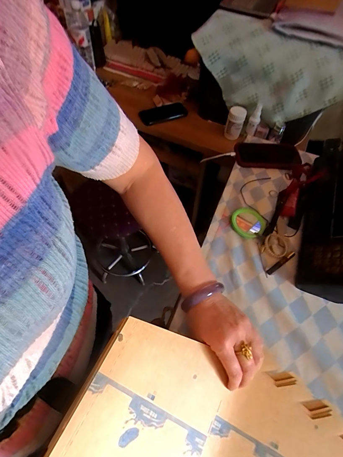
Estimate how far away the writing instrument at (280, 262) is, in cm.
44.3
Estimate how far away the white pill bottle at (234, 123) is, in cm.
80.3
